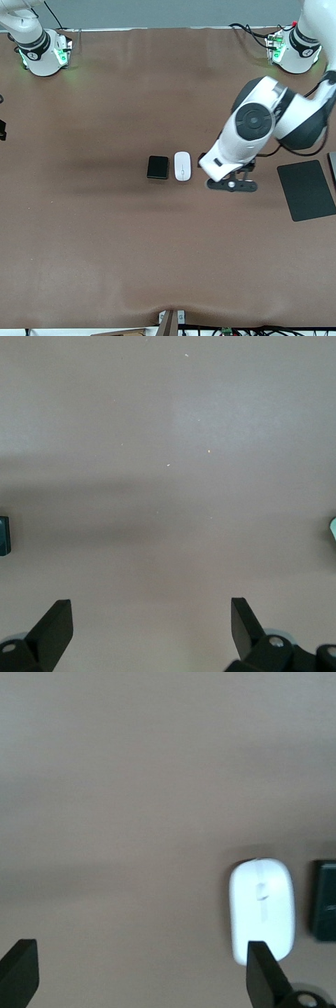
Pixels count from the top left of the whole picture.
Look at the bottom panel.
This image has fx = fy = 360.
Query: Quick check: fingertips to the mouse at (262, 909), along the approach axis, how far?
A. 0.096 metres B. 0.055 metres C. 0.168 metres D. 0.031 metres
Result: C.
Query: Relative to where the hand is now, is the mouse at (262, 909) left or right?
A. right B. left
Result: A.
